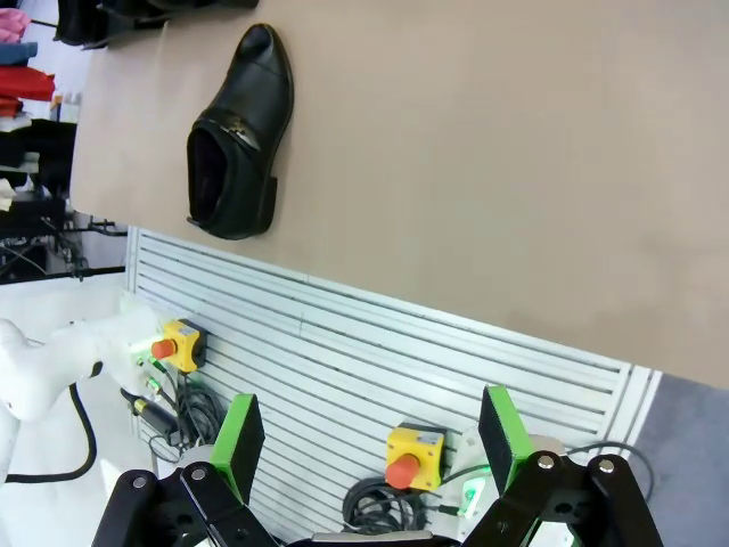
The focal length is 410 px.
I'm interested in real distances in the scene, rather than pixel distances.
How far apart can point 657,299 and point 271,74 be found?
1.547 ft

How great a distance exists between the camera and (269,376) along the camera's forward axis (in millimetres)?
708

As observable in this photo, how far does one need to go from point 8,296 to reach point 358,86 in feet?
3.67

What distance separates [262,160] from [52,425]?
140.9cm

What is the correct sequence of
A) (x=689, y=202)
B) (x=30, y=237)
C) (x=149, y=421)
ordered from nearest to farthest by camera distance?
1. (x=689, y=202)
2. (x=149, y=421)
3. (x=30, y=237)

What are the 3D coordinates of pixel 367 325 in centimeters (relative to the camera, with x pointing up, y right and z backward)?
(-6.5, 0.4, -60.6)

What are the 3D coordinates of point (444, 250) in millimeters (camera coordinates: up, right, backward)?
(30, 79, -401)

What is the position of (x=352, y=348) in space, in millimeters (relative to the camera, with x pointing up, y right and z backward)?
(-102, -18, -621)

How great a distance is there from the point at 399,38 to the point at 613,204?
10.95 inches

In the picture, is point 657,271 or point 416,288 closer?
point 657,271

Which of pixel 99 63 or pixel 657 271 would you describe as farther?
pixel 99 63

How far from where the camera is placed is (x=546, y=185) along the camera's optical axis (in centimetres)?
35.0

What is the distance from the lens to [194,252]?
0.76 metres

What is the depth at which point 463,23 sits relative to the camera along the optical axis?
1.182 feet

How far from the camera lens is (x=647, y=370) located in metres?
0.43

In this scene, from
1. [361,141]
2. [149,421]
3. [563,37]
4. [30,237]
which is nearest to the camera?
[563,37]

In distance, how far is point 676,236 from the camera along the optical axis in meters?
0.30

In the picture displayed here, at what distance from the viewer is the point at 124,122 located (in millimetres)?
626

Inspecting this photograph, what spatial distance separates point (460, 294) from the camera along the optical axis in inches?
15.75

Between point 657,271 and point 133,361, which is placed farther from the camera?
point 133,361

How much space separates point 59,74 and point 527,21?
3631 millimetres

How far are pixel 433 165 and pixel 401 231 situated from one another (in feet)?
0.24

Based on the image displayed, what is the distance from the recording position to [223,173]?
0.44 meters
